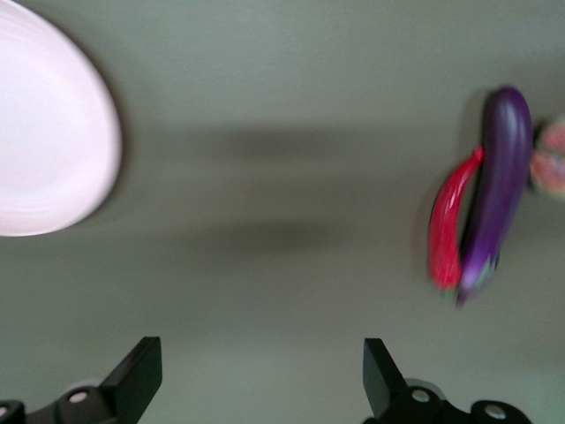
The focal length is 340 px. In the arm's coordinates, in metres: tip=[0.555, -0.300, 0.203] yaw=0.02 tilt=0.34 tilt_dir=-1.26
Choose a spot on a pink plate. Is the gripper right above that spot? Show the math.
Pink plate: at (59, 140)
Spot straight below the gripper: (254, 197)
Offset right in the image ~ -0.172 m
Offset up in the image ~ 0.066 m
Image right, in the arm's axes = (cos(yaw), sin(yaw)) = (cos(0.02), sin(0.02)) = (1.000, 0.020)
Image up, in the arm's axes = (-sin(yaw), cos(yaw)) = (-0.020, 1.000)
Move = offset right * image right + offset up * image up = -0.172 * (1.000, 0.020) + 0.066 * (-0.020, 1.000) = (-0.173, 0.063) m
Goal = tip + move = (0.555, -0.300) + (-0.173, 0.063) = (0.382, -0.237) m
Length of the move = sqrt((-0.173)**2 + 0.063**2) = 0.184 m
Lined up (within 0.02 m)? 0.184 >= 0.02, so no
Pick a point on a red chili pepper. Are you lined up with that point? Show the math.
Red chili pepper: at (444, 258)
Spot straight below the gripper: (254, 197)
Offset right in the image ~ 0.208 m
Offset up in the image ~ -0.078 m
Image right, in the arm's axes = (cos(yaw), sin(yaw)) = (cos(0.02), sin(0.02)) = (1.000, 0.020)
Image up, in the arm's axes = (-sin(yaw), cos(yaw)) = (-0.020, 1.000)
Move = offset right * image right + offset up * image up = 0.208 * (1.000, 0.020) + (-0.078) * (-0.020, 1.000) = (0.210, -0.074) m
Goal = tip + move = (0.555, -0.300) + (0.210, -0.074) = (0.765, -0.374) m
Length of the move = sqrt(0.210**2 + (-0.074)**2) = 0.223 m
Lined up (within 0.02 m)? 0.223 >= 0.02, so no
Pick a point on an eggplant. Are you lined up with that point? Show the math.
Eggplant: at (508, 134)
Spot straight below the gripper: (254, 197)
Offset right in the image ~ 0.241 m
Offset up in the image ~ 0.061 m
Image right, in the arm's axes = (cos(yaw), sin(yaw)) = (cos(0.02), sin(0.02)) = (1.000, 0.020)
Image up, in the arm's axes = (-sin(yaw), cos(yaw)) = (-0.020, 1.000)
Move = offset right * image right + offset up * image up = 0.241 * (1.000, 0.020) + 0.061 * (-0.020, 1.000) = (0.240, 0.066) m
Goal = tip + move = (0.555, -0.300) + (0.240, 0.066) = (0.795, -0.234) m
Length of the move = sqrt(0.240**2 + 0.066**2) = 0.249 m
Lined up (within 0.02 m)? 0.249 >= 0.02, so no
